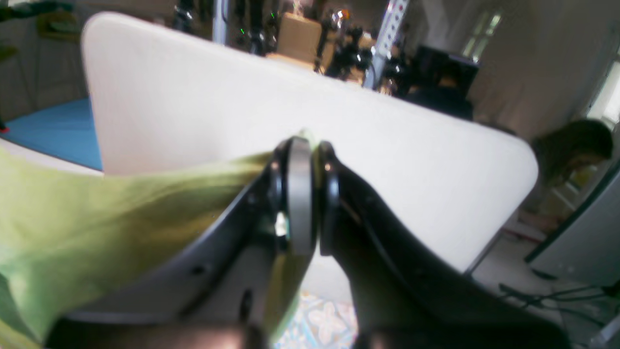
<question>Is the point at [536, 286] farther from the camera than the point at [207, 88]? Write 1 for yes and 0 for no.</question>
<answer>1</answer>
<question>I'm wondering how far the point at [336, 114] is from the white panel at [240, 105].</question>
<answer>approx. 14.6 centimeters</answer>
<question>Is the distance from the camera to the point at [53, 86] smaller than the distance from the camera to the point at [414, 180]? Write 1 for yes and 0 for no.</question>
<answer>0</answer>
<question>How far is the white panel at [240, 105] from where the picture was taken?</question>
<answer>approx. 40.4 centimeters</answer>
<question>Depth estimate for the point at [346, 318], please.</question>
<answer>approx. 57.8 centimeters</answer>
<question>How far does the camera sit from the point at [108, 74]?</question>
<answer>approx. 41.2 centimeters</answer>
